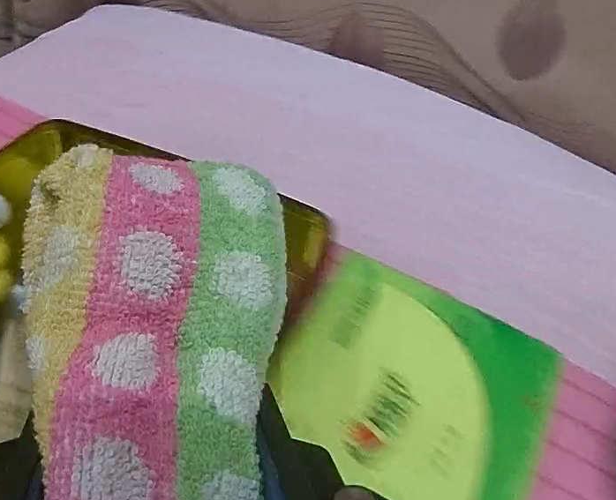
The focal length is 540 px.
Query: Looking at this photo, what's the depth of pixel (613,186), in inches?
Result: 15.8 inches, roughly.
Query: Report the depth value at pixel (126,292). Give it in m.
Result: 0.094 metres.
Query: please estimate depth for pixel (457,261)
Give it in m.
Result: That's 0.313 metres.
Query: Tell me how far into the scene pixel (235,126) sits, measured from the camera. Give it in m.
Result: 0.380 metres from the camera.
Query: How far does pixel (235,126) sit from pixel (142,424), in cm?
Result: Close to 32.0 centimetres.
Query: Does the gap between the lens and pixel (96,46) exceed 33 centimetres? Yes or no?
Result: Yes.
